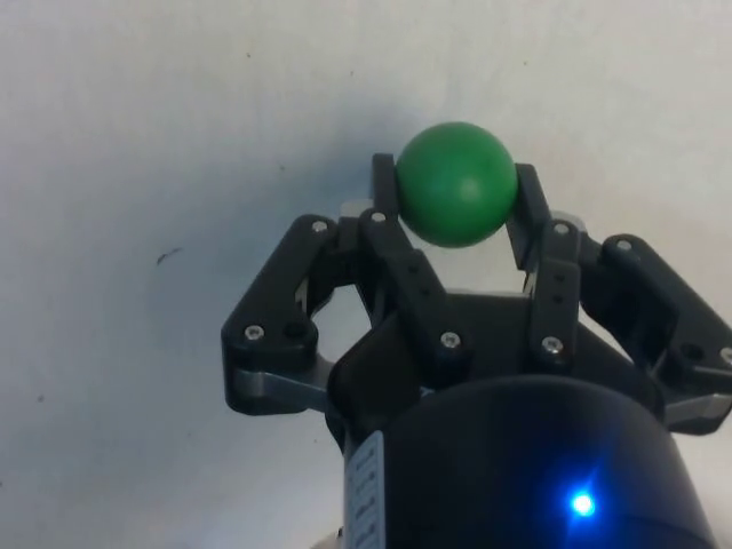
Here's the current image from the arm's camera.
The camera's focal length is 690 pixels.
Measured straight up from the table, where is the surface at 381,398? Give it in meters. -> 0.198 m
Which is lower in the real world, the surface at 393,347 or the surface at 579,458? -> the surface at 393,347
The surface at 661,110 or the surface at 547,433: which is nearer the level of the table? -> the surface at 661,110
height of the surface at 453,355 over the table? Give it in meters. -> 0.194 m
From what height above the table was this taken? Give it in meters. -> 0.295 m
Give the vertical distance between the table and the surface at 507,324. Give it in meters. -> 0.178 m
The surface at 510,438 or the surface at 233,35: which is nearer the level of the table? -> the surface at 233,35
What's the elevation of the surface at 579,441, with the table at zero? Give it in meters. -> 0.219 m
